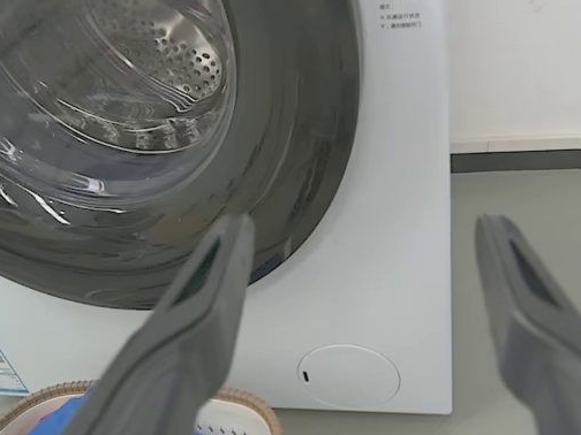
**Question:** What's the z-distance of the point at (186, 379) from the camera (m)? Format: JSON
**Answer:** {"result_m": 0.083}

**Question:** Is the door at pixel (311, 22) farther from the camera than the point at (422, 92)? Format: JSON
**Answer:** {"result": false}

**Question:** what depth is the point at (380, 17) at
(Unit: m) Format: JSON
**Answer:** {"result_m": 0.399}

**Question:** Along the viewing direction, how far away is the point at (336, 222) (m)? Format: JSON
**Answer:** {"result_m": 0.512}

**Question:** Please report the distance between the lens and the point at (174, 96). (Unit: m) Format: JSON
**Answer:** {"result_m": 0.530}

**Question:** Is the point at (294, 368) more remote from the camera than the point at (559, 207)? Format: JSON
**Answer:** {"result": false}

